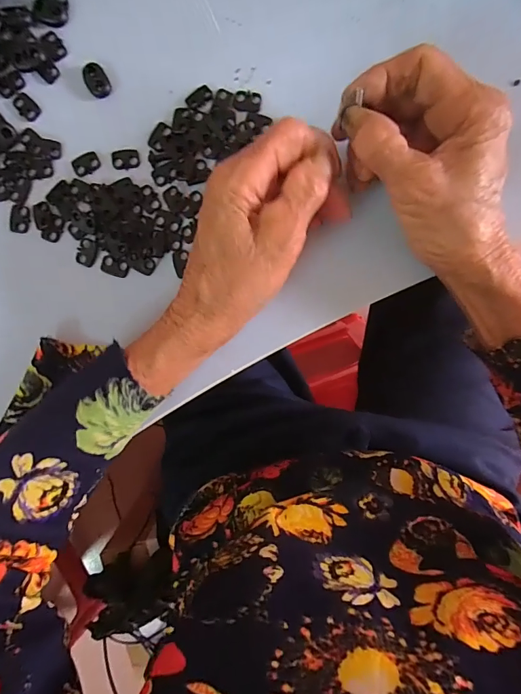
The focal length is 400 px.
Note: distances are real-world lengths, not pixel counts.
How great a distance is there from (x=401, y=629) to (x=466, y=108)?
0.269m

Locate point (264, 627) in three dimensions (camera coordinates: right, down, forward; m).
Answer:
(0.002, 0.149, 0.211)

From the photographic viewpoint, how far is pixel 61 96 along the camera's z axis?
0.264 m

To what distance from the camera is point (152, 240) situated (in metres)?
0.266

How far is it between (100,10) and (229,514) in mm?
387

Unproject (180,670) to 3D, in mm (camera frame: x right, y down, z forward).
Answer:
(-40, 163, 200)

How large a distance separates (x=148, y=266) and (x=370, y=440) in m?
0.275

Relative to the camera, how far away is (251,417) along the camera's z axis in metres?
0.417

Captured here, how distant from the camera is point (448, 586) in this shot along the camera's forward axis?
0.805ft

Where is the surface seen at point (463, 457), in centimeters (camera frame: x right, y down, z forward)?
(19.9, 10.8, 39.0)

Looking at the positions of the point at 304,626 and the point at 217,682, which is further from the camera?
the point at 304,626

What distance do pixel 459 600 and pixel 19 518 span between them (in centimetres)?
25.2

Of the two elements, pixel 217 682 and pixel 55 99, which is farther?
pixel 55 99

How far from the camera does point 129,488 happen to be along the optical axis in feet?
3.322

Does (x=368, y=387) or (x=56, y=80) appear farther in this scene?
(x=368, y=387)

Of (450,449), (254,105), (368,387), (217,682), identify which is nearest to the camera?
(217,682)

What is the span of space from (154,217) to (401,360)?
32.4cm

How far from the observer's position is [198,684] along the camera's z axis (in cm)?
18.9

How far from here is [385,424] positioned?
1.326 ft

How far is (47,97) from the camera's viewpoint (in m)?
0.263

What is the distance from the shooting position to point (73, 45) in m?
0.261

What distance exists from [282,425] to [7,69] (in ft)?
1.174

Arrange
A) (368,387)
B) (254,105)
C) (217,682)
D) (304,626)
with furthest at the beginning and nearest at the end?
(368,387) → (254,105) → (304,626) → (217,682)
